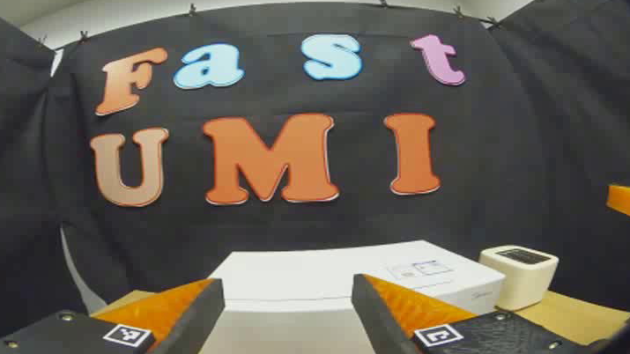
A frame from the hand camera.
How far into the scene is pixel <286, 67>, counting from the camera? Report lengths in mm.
around 831 mm

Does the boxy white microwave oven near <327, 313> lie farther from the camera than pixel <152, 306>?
yes

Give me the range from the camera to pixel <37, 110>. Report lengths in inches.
around 26.1 in

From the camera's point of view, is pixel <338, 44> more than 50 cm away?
yes

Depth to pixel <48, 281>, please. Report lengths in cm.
around 60.0 cm

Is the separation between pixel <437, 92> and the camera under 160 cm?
yes

